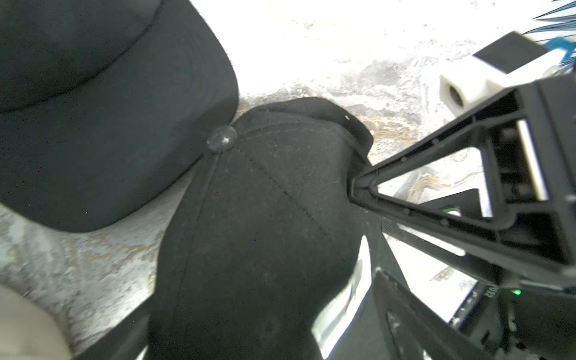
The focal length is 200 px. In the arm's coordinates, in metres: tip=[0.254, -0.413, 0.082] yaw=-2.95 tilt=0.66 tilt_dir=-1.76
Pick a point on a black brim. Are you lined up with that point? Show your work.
Black brim: at (97, 148)
Where the gripper would land if lowered vertically: (260, 249)
Offset right in the image ~ -0.107 m
Offset up in the image ~ 0.068 m
Image right, in the arm's axes = (cos(yaw), sin(yaw)) = (cos(-2.95), sin(-2.95)) = (-0.982, -0.190)
Image up, in the arm's axes = (-sin(yaw), cos(yaw)) = (0.190, -0.982)
Move = offset right * image right + offset up * image up = -0.107 * (-0.982, -0.190) + 0.068 * (0.190, -0.982) = (0.118, -0.046) m
Target = tip + move = (0.254, -0.413) + (0.118, -0.046) = (0.372, -0.459) m
Distance to move = sqrt(0.118**2 + (-0.046)**2) = 0.127 m
Lined up (within 0.02 m)? 0.127 >= 0.02, so no
